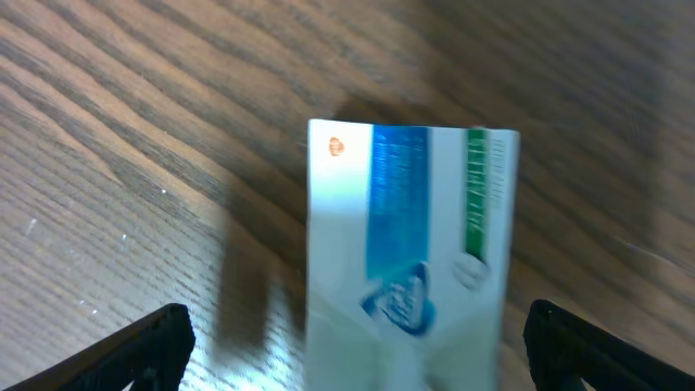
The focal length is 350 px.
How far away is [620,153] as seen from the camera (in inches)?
4.31

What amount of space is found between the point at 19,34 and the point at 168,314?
0.11 m

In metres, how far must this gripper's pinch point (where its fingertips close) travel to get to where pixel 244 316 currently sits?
0.04

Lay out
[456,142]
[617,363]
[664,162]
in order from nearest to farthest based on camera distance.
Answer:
[617,363] < [456,142] < [664,162]

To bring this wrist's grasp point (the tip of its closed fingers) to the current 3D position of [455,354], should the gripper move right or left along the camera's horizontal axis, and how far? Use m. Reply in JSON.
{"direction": "right", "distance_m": 0.026}

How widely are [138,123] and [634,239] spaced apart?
0.532 ft

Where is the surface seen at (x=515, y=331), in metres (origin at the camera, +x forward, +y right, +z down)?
(0.112, 0.052, 0.043)

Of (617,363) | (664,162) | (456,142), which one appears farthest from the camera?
(664,162)

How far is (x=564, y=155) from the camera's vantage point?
110mm

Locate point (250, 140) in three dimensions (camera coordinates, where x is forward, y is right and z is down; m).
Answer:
(0.112, -0.032, -0.018)

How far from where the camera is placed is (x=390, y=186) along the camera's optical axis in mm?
83

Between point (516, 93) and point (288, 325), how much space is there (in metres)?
0.10

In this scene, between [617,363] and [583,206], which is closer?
[617,363]

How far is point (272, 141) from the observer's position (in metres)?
0.11

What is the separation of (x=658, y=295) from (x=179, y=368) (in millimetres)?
144

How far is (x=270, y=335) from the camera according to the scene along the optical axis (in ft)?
0.37

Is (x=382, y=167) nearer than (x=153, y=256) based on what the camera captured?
Yes

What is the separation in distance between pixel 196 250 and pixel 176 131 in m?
0.04

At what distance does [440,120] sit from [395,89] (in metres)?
0.02

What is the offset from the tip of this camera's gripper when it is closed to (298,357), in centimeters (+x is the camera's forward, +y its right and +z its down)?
(1.8, -1.6, 1.8)

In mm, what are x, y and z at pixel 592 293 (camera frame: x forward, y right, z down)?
(111, 77, 31)

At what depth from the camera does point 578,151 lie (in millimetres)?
110

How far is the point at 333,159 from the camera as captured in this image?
0.08 metres

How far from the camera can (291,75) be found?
4.37 inches

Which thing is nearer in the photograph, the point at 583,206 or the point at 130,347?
the point at 130,347

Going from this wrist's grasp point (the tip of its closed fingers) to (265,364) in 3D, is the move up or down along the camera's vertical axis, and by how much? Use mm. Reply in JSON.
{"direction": "down", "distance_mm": 21}

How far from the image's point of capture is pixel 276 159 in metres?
0.11
